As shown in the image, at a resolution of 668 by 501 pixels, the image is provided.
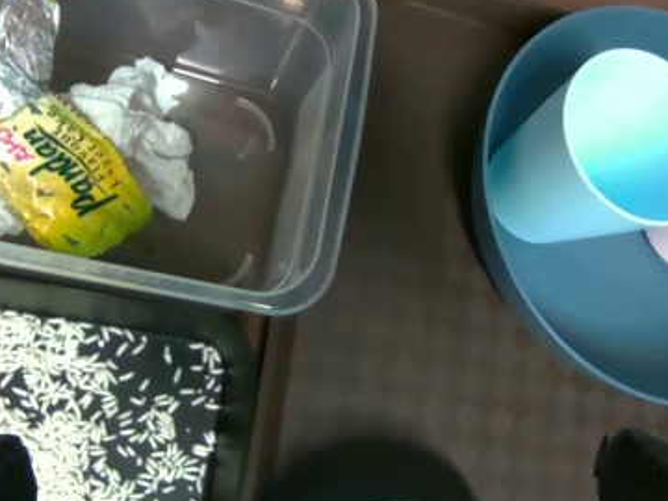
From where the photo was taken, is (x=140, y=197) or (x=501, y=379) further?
(x=501, y=379)

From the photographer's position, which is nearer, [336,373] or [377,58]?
[336,373]

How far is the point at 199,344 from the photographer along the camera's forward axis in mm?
269

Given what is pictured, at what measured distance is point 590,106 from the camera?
291 mm

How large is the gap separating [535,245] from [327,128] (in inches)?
5.93

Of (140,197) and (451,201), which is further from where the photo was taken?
(451,201)

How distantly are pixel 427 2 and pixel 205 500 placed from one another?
0.916ft

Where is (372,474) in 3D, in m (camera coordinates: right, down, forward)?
(0.017, 0.103, 0.276)

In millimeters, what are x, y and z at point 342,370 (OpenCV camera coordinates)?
(4, 56, 283)

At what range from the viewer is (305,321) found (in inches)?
11.14

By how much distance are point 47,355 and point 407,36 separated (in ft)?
0.80

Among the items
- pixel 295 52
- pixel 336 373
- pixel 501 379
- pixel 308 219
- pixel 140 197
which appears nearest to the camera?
pixel 308 219

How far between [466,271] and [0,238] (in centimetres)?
21.9

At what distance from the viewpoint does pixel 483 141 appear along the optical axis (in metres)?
0.27

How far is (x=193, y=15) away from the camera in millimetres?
252

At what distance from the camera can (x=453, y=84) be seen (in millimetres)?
333

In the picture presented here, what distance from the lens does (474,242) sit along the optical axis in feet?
1.04

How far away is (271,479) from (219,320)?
74mm

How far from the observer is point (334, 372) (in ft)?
0.93

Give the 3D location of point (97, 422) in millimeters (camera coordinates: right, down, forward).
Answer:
(-100, 73, 251)

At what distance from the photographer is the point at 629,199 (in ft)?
0.92

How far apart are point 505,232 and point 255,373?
148 millimetres

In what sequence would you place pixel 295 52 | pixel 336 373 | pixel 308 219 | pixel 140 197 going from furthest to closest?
pixel 336 373, pixel 295 52, pixel 140 197, pixel 308 219
